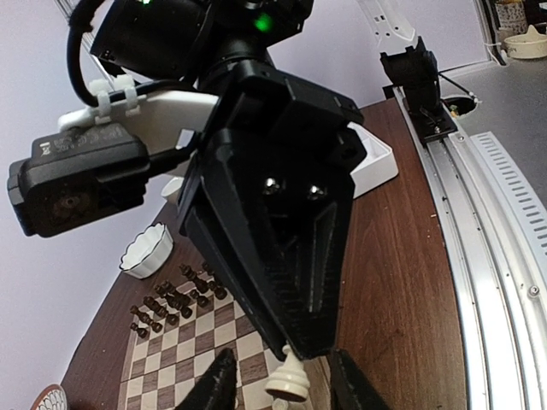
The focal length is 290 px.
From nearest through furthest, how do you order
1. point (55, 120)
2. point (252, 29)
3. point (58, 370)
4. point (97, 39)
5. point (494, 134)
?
point (97, 39), point (252, 29), point (494, 134), point (58, 370), point (55, 120)

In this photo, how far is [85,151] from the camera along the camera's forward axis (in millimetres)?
79

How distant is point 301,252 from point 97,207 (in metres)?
0.09

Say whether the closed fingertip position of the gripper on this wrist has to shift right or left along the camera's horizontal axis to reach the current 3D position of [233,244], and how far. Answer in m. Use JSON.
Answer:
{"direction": "left", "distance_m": 0.019}

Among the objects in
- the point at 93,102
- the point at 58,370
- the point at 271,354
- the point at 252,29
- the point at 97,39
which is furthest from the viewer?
the point at 58,370

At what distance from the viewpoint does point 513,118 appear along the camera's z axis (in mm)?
347

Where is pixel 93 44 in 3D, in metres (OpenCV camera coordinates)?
(-0.102, -0.092, 0.115)

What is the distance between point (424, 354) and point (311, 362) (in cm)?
10.0

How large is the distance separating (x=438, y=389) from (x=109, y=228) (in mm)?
784

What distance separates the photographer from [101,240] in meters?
0.65

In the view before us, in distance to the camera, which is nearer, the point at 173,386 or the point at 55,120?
the point at 173,386

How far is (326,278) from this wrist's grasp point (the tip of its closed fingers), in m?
0.04

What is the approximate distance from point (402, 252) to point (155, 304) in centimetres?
34.2

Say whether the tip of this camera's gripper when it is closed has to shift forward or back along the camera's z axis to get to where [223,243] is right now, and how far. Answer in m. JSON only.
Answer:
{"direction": "forward", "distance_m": 0.028}

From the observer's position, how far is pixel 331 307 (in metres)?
0.10

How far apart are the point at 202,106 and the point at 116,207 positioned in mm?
54

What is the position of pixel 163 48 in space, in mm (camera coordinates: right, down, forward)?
(-64, -90, 129)

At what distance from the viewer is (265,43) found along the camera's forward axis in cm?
17.2

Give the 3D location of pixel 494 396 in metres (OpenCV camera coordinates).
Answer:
(0.162, 0.140, 0.147)

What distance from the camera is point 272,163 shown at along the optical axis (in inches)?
4.33

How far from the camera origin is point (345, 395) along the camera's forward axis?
68 mm

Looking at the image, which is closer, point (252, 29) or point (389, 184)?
point (252, 29)

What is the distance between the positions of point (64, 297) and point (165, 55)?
0.65m

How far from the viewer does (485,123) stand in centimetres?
37.4

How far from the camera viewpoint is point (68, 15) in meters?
0.60

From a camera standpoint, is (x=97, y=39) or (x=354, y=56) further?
(x=354, y=56)

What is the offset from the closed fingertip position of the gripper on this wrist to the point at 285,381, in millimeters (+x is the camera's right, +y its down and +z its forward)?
(0, 3, -8)
